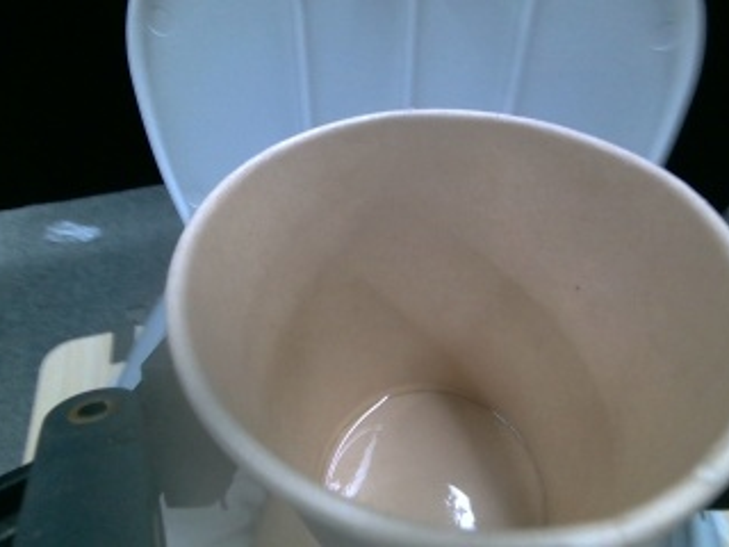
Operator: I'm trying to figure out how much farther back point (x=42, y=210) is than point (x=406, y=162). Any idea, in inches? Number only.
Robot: 57.5
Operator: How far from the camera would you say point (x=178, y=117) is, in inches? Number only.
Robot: 6.5
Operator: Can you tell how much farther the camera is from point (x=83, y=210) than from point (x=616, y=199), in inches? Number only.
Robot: 57.7
